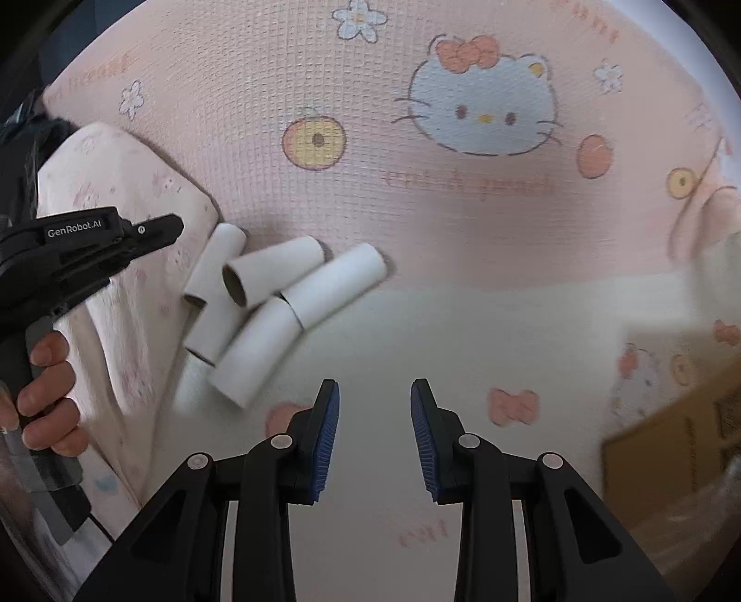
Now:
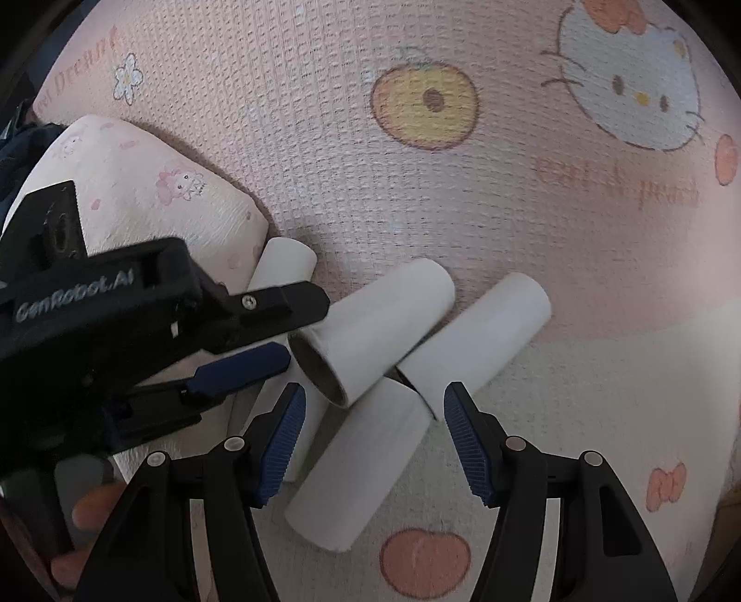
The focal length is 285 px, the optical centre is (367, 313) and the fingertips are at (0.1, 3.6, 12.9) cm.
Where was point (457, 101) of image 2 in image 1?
[332, 139]
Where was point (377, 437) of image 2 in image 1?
[265, 330]
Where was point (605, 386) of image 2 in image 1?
[436, 322]
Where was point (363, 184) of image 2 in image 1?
[275, 191]
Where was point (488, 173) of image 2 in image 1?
[350, 183]
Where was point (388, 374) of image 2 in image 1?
[275, 294]
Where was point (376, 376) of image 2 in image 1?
[268, 295]
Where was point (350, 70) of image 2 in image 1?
[272, 122]
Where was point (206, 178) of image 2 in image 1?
[182, 182]
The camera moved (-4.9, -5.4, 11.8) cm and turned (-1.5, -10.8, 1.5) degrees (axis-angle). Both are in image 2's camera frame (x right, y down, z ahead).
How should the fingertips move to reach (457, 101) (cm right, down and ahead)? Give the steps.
Same point in image 1: (332, 139)
Lens distortion: too large to triangulate
Depth by eye: about 13.4 cm
Right of the camera: about 5.6 cm
Down from the camera: about -13.2 cm
From the fingertips = (right, down, depth) - fingertips = (5.6, -13.2, 13.4) - (0.1, 3.6, 12.9) = (5.5, -16.8, 0.5) cm
If I closed now, would that point be between the fingertips? no
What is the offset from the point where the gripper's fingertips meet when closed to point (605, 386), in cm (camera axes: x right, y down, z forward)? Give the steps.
Same point in image 1: (436, 322)
Lens distortion: too large to triangulate
Depth by eye: about 14.6 cm
Right of the camera: about 17.2 cm
Down from the camera: about 5.3 cm
From the fingertips = (right, down, depth) - fingertips = (17.2, 5.3, 14.6) - (0.1, 3.6, 12.9) = (17.1, 1.7, 1.7) cm
If I closed now, would that point be between the fingertips? no
